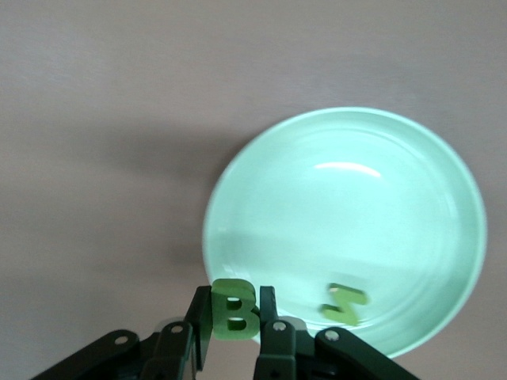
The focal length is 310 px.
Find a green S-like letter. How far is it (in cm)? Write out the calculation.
Location: (344, 303)
Edge pixels: (338, 321), (349, 287)
Size in pixels = sqrt((349 - 338)**2 + (321 - 287)**2) = 36 px
True size ~ 3.0 cm
Depth = focal length * true size / size in pixels = 310 * 3.0 / 36 = 25.8 cm
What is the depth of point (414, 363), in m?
0.26
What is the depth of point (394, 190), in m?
0.23
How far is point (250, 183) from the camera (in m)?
0.23
